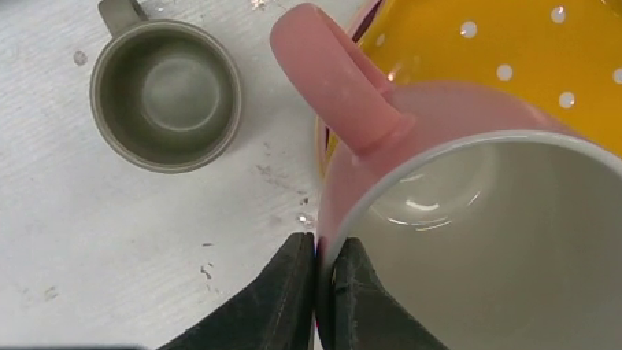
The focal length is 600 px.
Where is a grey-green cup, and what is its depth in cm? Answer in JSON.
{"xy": [165, 84], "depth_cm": 30.3}
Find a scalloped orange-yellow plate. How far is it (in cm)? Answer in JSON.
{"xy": [532, 18], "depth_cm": 28.8}
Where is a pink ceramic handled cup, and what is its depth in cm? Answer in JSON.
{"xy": [511, 227], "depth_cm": 20.1}
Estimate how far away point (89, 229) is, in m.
0.316
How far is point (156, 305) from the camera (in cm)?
33.0
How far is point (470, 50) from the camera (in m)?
0.287
